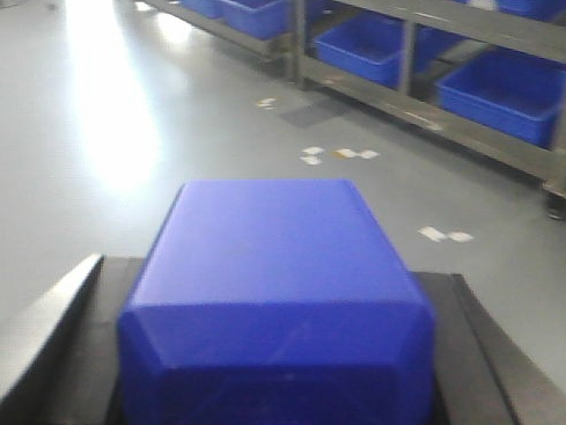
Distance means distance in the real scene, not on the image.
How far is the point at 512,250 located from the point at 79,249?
4.184 feet

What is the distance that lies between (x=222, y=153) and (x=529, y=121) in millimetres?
1070

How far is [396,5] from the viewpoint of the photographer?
206.2cm

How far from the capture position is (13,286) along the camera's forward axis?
156.9 centimetres

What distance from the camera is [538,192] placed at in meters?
1.936

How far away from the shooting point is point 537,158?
1.834 m

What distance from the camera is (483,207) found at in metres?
1.873

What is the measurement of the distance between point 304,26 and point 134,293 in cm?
257.2

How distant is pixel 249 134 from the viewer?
2301 millimetres

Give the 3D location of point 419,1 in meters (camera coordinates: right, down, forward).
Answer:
(0.477, -0.738, 1.979)

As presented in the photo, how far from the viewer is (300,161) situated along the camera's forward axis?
2119 mm

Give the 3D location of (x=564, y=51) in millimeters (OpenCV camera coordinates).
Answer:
(805, -463, 1647)

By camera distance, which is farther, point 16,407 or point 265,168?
point 265,168

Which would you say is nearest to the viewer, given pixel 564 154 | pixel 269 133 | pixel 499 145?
pixel 564 154

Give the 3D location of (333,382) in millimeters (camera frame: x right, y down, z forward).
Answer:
(6, 20, 70)

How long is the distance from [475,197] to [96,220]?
124.2 centimetres

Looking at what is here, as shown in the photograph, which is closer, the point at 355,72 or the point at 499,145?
the point at 499,145

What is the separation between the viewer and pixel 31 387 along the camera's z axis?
7.5 cm

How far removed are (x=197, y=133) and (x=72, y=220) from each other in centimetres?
68.4

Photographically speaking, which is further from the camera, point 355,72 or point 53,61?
point 53,61

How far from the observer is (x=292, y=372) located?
6.9 cm

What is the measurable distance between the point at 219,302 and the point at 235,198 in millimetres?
35

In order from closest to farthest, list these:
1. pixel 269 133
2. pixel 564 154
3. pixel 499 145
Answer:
pixel 564 154, pixel 499 145, pixel 269 133
